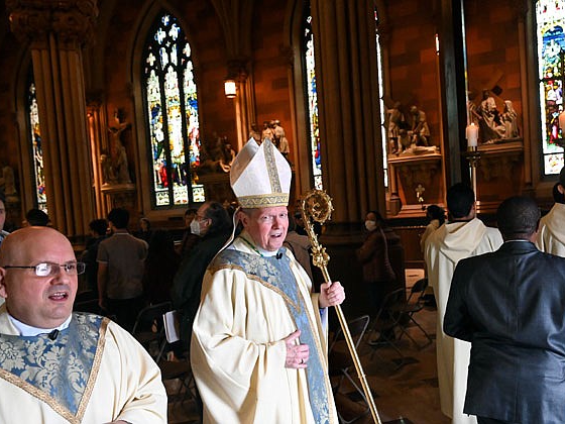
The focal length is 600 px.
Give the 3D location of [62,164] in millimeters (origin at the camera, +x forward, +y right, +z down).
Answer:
(10936, -3958, -862)

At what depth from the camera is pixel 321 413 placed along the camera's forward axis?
2679 millimetres

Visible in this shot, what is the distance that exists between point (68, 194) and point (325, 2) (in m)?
5.91

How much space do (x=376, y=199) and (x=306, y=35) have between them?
27.1 ft

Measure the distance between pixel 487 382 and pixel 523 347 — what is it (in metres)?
0.21

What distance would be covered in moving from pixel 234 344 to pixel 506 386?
1136mm

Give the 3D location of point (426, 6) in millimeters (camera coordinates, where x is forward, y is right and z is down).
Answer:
(12894, 3129, -4468)

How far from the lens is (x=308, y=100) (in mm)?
15181

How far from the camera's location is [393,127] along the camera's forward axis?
13.1 metres

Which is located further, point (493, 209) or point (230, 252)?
point (493, 209)

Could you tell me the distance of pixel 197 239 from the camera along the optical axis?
5.27 m

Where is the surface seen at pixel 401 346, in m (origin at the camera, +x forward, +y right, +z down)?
(6.44, 1.29, 1.46)

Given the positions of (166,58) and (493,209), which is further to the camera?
(166,58)

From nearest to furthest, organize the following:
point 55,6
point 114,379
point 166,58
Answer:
1. point 114,379
2. point 55,6
3. point 166,58

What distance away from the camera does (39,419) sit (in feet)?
5.75

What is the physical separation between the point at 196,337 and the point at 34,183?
20.1 m

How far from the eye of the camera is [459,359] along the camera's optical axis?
3.96 meters

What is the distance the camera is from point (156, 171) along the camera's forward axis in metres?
18.2

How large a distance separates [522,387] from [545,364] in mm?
130

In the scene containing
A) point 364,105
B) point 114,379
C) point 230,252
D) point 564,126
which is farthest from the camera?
point 364,105

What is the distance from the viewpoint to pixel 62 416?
1.78 m

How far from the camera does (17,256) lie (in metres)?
1.80

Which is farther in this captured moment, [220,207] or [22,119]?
[22,119]
